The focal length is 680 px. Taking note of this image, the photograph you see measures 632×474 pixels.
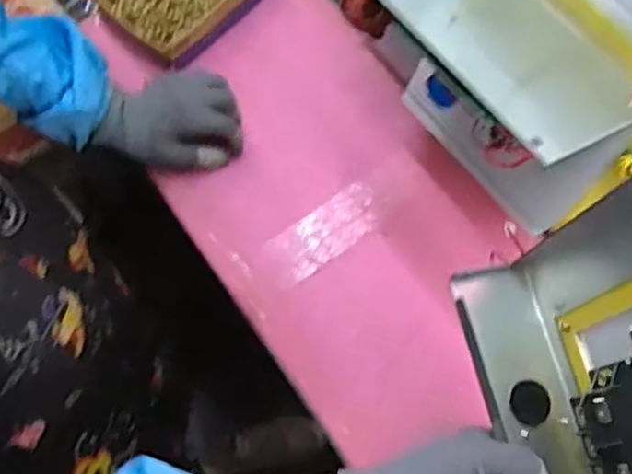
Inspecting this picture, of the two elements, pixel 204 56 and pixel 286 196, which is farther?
pixel 204 56

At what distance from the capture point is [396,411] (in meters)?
0.615

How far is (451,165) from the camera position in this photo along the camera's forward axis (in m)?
0.686

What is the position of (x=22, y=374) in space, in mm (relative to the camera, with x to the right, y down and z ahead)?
(-239, 113, 602)

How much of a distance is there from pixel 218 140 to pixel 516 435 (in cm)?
43.6

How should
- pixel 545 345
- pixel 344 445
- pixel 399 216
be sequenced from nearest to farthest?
pixel 545 345
pixel 344 445
pixel 399 216

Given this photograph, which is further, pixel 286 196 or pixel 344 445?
pixel 286 196

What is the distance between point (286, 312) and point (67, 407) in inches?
9.17

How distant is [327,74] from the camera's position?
75.4 cm

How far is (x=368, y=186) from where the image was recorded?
0.700 meters

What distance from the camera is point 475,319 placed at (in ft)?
1.367

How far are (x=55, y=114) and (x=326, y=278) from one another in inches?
11.21

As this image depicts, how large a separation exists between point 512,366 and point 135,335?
1.721 feet

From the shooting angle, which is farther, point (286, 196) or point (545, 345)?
point (286, 196)

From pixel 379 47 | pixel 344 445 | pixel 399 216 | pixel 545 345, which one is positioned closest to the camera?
pixel 545 345

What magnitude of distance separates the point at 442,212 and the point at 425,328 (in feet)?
0.395

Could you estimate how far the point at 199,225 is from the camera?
69.2 cm

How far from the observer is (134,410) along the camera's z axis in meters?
0.850

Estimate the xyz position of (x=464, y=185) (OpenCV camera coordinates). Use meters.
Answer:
(0.151, -0.052, 0.676)

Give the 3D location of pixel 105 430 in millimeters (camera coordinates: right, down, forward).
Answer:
(-227, 213, 791)

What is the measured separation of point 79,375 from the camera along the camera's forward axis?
27.73 inches

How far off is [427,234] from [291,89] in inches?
8.84

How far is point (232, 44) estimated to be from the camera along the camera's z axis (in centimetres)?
78.9
